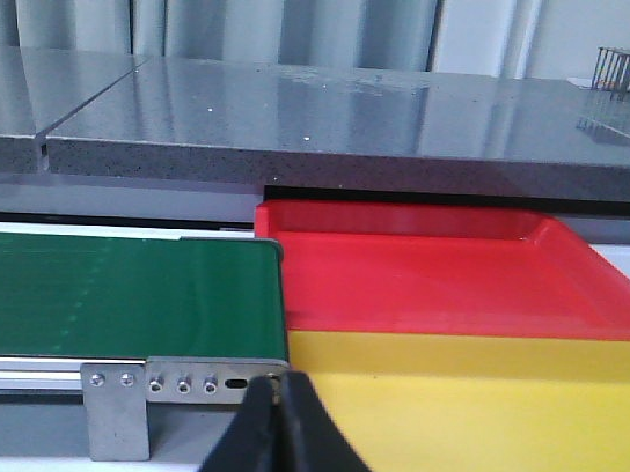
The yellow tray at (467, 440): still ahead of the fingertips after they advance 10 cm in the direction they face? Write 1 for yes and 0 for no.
1

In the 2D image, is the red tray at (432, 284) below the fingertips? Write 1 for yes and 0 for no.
0

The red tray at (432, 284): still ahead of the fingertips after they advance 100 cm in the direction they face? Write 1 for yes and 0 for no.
0

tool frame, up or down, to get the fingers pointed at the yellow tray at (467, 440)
down

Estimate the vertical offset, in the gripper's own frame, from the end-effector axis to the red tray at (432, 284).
13.5 cm down

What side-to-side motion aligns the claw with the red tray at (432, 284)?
14.0 cm to the right

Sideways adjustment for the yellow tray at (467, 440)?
11.3 cm to the right

